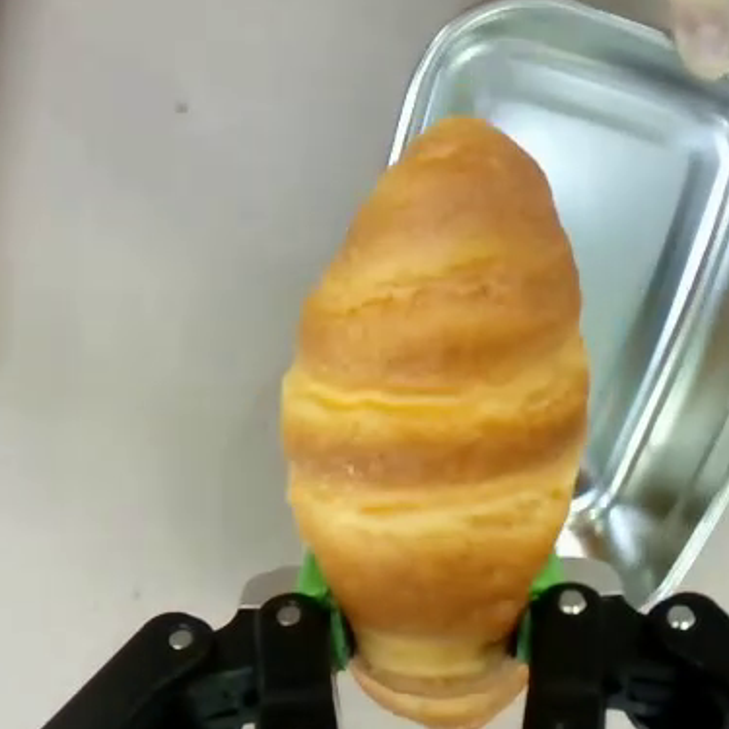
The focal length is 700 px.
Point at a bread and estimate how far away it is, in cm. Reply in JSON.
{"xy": [434, 397], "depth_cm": 10.6}
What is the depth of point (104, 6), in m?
0.188
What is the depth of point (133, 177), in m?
0.212
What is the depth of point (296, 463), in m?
0.118
